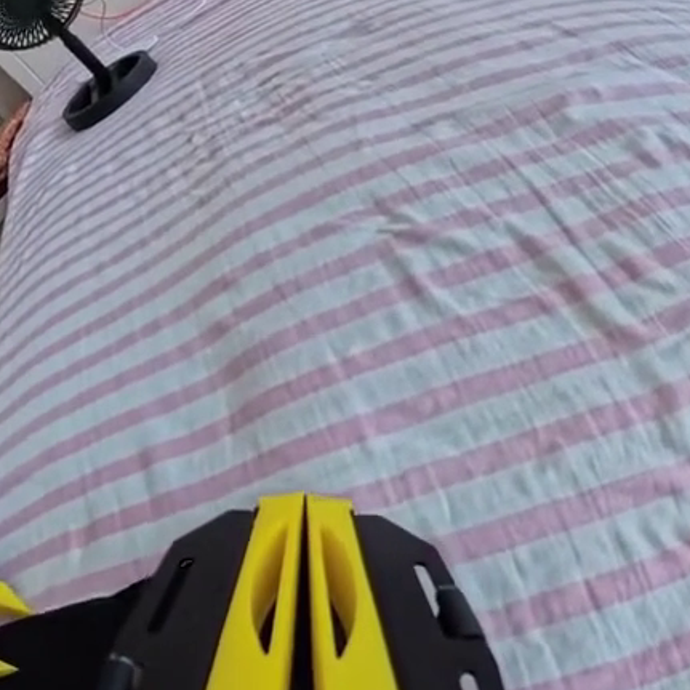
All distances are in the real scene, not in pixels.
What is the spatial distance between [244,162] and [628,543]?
1.863ft

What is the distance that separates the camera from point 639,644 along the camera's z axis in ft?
0.600

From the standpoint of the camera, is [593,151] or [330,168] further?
[330,168]

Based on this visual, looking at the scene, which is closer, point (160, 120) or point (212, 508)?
point (212, 508)

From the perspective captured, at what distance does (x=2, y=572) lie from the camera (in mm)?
367

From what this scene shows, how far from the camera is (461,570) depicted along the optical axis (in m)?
0.247

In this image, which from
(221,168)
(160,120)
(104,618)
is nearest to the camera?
(104,618)

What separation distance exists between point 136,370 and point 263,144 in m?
0.331

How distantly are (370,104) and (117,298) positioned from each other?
385 mm

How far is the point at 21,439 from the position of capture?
45.6 centimetres

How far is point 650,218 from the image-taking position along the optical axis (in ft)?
1.135

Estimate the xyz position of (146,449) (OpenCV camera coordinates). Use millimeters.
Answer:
(-185, 88, 386)

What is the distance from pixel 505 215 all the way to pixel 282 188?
0.795 ft

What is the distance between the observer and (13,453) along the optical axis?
450 millimetres

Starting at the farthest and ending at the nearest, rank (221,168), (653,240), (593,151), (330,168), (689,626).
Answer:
(221,168)
(330,168)
(593,151)
(653,240)
(689,626)

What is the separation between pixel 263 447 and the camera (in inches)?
13.50

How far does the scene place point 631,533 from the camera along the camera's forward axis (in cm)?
22.6

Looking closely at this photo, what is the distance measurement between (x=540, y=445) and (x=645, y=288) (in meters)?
0.158

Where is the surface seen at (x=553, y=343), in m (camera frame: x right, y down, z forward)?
(0.149, -0.008, 0.314)

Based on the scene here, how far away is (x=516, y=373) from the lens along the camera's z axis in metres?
0.310

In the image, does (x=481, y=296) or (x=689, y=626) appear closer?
(x=689, y=626)

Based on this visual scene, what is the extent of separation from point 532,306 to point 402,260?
0.381 feet

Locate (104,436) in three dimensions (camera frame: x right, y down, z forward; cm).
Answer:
(-24.5, 8.0, 41.4)
